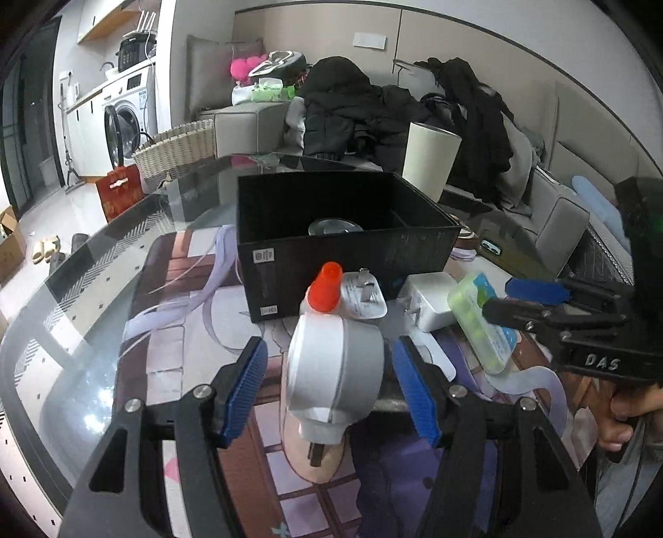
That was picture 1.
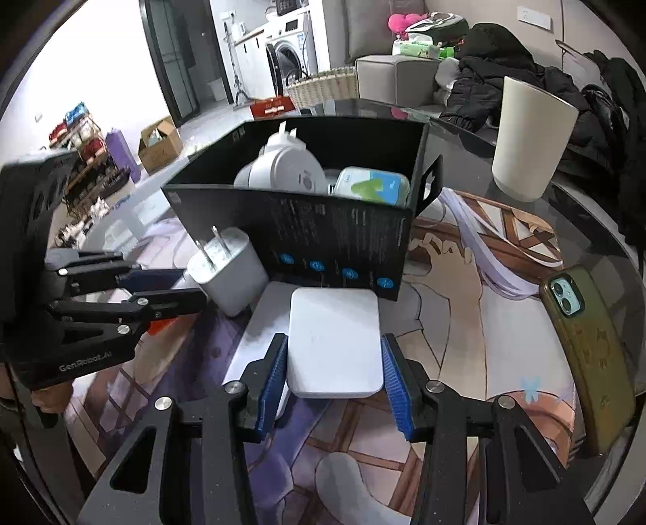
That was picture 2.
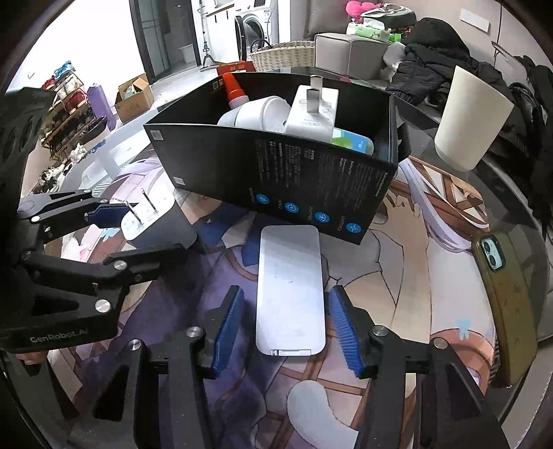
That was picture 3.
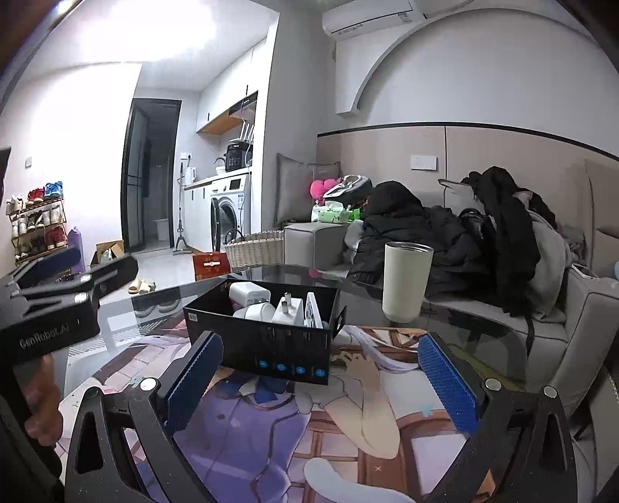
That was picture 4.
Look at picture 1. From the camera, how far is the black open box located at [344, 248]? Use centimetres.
Around 16.9 cm.
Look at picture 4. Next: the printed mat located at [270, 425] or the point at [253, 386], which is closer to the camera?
Closer: the printed mat located at [270, 425]
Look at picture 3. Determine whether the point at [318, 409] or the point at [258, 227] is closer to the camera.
The point at [318, 409] is closer to the camera.
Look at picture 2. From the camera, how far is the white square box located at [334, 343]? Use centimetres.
It's about 11.3 cm away.
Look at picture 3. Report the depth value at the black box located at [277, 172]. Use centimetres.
11.7 cm.
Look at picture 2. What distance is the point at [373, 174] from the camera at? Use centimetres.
16.5 cm or so.
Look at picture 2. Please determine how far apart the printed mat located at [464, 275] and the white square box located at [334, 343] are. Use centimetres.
They're about 10.8 cm apart.
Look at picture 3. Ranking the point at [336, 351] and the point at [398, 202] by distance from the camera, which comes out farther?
Farther: the point at [398, 202]
